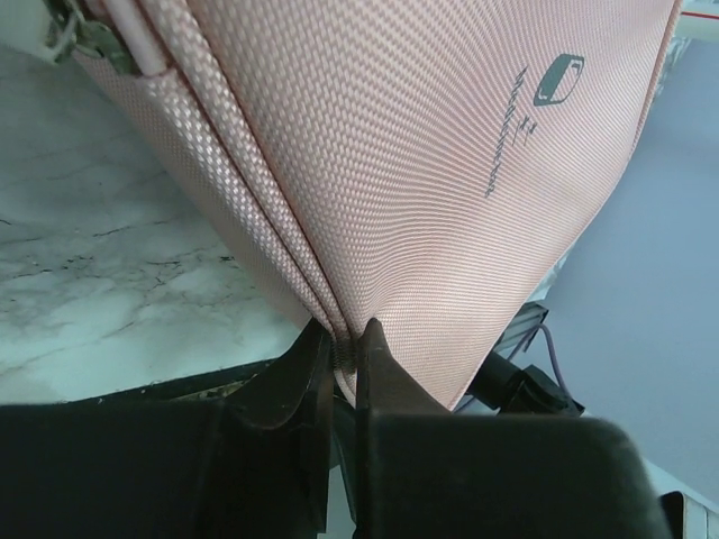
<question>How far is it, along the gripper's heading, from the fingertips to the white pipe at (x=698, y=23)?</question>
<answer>29.6 cm</answer>
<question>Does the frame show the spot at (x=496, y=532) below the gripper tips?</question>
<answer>yes</answer>
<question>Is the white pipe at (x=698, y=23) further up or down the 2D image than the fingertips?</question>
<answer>up</answer>
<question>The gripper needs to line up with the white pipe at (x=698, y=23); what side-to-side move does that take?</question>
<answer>right by 27.5 cm</answer>
